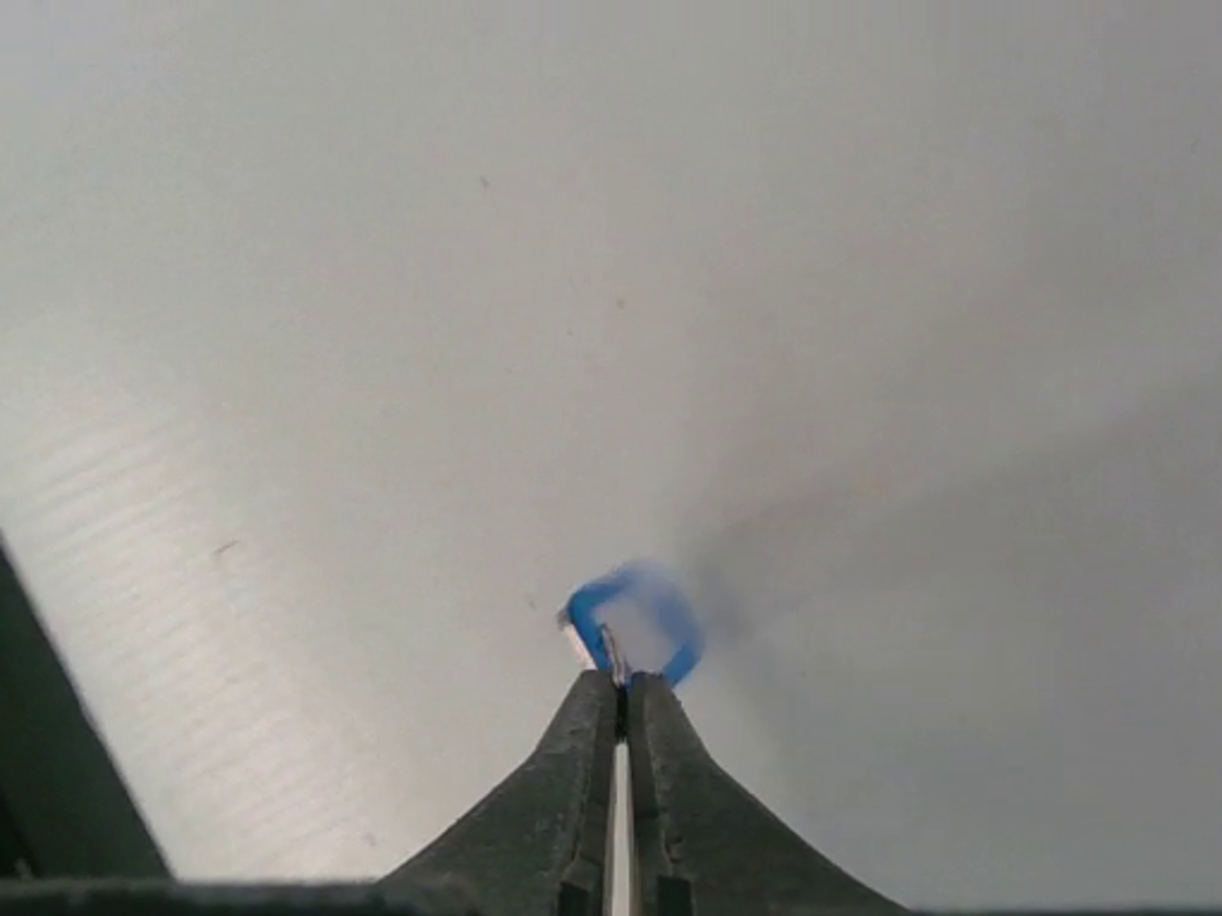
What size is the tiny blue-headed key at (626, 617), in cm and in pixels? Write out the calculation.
Real size ~ 2.5 cm
Opposite edges: (600, 580), (671, 682)
Size in the image = sqrt((671 - 600)**2 + (682 - 580)**2) = 124 px
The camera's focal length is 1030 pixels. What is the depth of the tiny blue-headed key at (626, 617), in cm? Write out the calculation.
Distance = focal length * real size / size in the image = 1030 * 2.5 / 124 = 20.8 cm
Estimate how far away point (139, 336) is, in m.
0.211
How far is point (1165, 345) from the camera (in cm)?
21.3
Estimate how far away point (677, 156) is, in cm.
21.3
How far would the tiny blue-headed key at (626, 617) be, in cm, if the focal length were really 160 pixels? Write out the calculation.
Distance = focal length * real size / size in the image = 160 * 2.5 / 124 = 3.2 cm
